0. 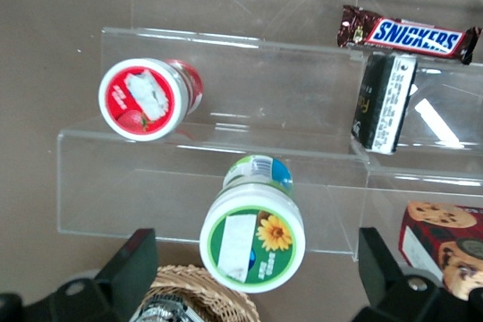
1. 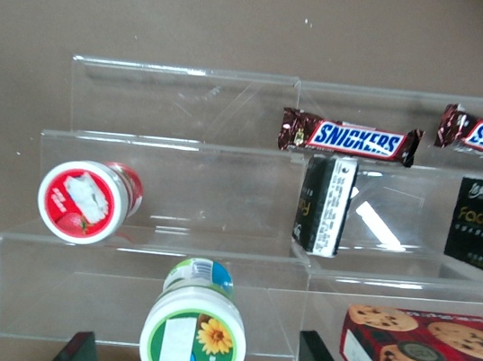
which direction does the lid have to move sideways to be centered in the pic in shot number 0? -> right
